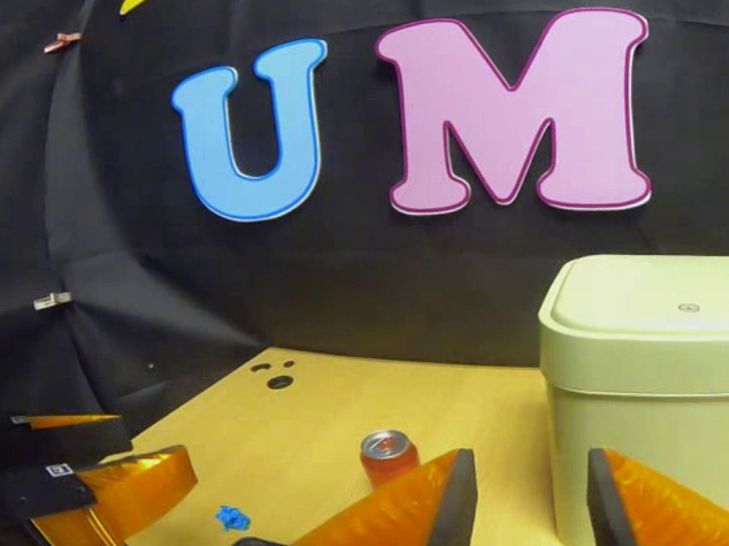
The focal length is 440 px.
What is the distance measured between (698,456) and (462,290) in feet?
1.502

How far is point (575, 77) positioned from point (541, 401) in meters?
0.510

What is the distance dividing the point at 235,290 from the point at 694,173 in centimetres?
81.4

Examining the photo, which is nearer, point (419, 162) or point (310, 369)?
point (419, 162)

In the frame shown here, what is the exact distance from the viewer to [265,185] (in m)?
0.671

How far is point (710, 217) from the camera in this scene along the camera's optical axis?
1.363 ft

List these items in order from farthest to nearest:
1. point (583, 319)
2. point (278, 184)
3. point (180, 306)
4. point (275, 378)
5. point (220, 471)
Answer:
point (180, 306), point (275, 378), point (278, 184), point (220, 471), point (583, 319)

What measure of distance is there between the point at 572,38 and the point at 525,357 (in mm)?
539

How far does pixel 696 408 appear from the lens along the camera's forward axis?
187 millimetres

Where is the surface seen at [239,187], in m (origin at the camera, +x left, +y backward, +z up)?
(0.216, -0.688, 0.153)

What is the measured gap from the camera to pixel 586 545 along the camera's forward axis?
0.912 ft

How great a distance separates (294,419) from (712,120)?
2.546 feet

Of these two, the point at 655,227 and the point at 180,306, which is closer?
the point at 655,227

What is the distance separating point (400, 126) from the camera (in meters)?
0.553

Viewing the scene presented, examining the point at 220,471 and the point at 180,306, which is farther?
the point at 180,306

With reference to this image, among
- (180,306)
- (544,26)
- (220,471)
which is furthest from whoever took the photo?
(180,306)

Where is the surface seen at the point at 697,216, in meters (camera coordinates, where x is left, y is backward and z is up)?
(-0.412, -0.425, 0.086)

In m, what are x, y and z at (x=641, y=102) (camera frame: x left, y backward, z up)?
(-0.308, -0.399, 0.238)

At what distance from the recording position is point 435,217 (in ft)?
1.943

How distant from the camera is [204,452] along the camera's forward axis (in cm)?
60.1

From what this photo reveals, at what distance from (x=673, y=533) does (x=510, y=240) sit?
0.523m

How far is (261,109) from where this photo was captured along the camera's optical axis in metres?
0.623

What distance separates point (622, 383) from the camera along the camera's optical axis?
20.9 cm
